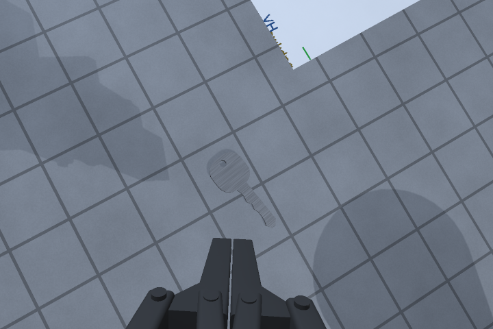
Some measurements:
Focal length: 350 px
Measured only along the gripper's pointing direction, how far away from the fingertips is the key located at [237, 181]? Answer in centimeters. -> about 7.1 cm
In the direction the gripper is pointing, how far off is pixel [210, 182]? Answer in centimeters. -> about 7.1 cm
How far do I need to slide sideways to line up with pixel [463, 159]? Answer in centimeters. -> 14.7 cm to the right
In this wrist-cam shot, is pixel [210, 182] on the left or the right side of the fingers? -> left
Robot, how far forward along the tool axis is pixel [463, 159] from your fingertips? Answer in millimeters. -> about 100 mm
